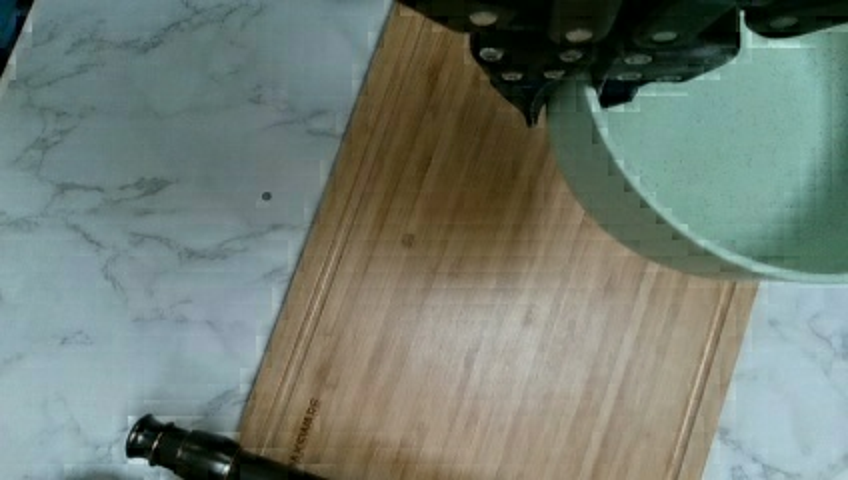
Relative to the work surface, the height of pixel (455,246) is 0.7 inches.
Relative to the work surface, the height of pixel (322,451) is 0.7 inches.
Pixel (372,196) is 0.7 inches above the work surface.
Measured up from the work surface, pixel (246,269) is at 0.0 inches.
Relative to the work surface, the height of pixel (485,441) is 0.7 inches.
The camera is 16.8 inches above the work surface.
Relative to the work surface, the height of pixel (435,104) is 0.7 inches.
